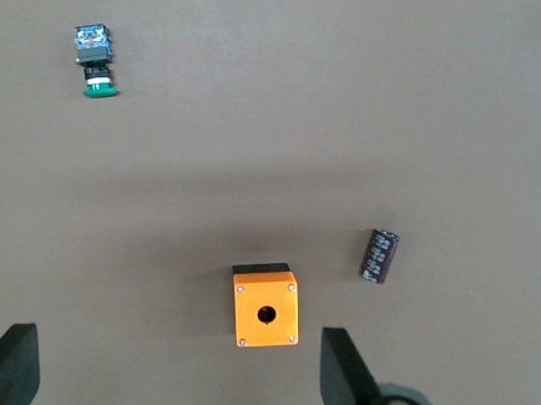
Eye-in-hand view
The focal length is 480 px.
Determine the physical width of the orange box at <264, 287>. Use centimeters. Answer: roughly 7.3cm
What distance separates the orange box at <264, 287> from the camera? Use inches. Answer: Its depth is about 22.0in.
